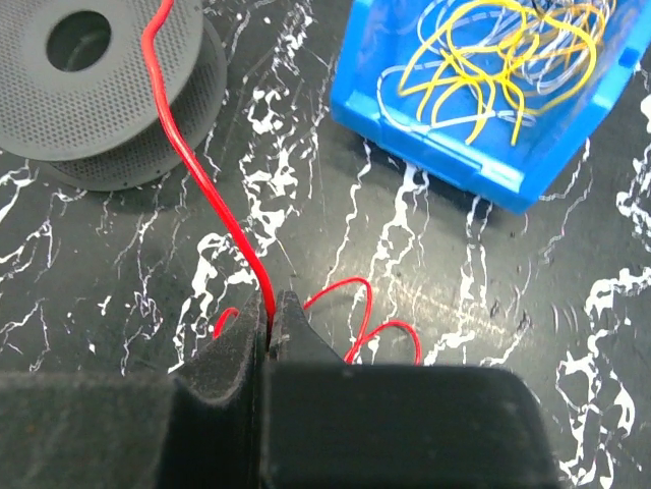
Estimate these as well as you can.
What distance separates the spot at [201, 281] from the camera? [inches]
Approximately 13.5in.
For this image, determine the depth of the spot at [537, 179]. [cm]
Depth: 27.4cm.
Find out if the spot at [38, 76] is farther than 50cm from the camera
No
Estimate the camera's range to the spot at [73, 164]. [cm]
Around 36.8cm.
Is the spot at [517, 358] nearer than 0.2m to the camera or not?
No
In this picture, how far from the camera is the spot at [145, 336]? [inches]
The spot at [145, 336] sits about 13.2in away.
